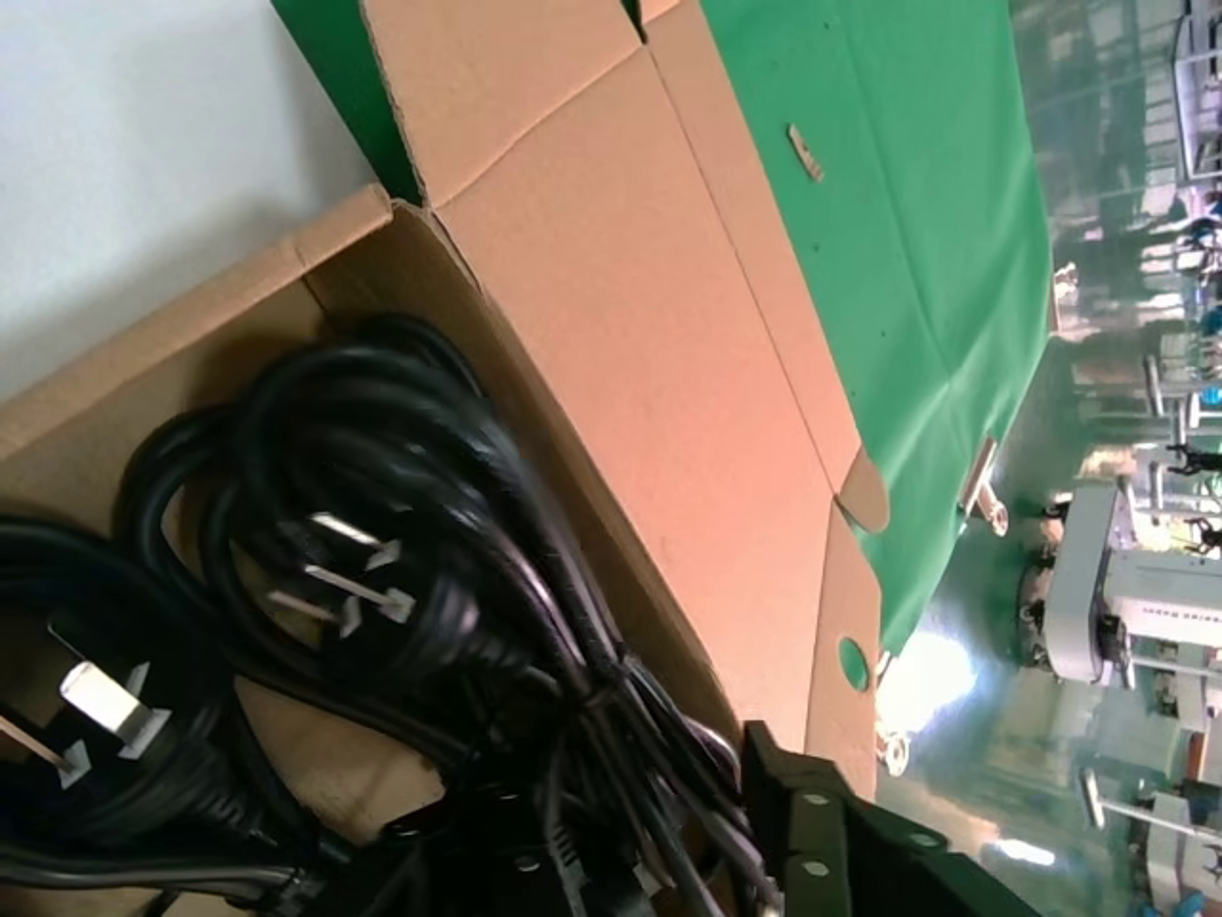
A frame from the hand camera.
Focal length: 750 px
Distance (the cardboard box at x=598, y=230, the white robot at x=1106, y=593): 3437 mm
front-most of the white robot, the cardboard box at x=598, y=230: the cardboard box
